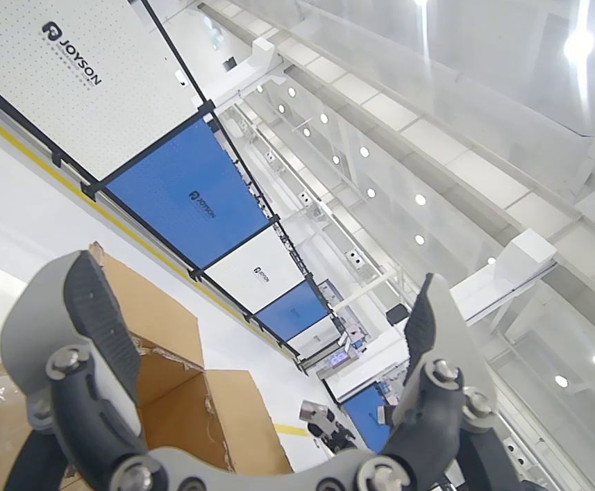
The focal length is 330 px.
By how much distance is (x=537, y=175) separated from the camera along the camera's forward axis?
7975mm

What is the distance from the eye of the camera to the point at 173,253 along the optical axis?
3.343 meters

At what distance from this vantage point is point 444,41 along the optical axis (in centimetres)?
805.8

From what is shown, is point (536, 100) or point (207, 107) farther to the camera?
point (536, 100)

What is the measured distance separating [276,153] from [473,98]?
5017mm

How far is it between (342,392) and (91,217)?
7225 mm

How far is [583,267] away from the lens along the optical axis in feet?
22.145

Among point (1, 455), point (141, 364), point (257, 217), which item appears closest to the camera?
point (1, 455)

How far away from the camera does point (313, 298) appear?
543.0cm

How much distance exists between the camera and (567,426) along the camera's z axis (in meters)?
8.194

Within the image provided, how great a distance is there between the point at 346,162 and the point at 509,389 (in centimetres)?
769.1

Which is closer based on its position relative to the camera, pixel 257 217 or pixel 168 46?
pixel 168 46

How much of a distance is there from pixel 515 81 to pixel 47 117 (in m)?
8.624

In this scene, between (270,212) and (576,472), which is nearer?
(270,212)

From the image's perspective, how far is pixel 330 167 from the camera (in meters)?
10.503

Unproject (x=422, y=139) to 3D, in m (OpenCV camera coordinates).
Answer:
(3.266, -2.790, 9.186)

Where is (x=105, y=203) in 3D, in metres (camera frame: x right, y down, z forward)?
(-1.570, -0.349, 2.574)

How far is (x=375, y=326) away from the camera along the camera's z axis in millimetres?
8926

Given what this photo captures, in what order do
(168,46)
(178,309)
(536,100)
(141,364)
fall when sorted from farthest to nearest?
(536,100), (168,46), (178,309), (141,364)

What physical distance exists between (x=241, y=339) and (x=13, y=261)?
2998mm

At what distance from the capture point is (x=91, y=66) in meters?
1.913

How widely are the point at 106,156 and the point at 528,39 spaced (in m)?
8.032

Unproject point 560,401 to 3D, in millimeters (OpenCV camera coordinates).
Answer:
(6660, 3956, 8488)
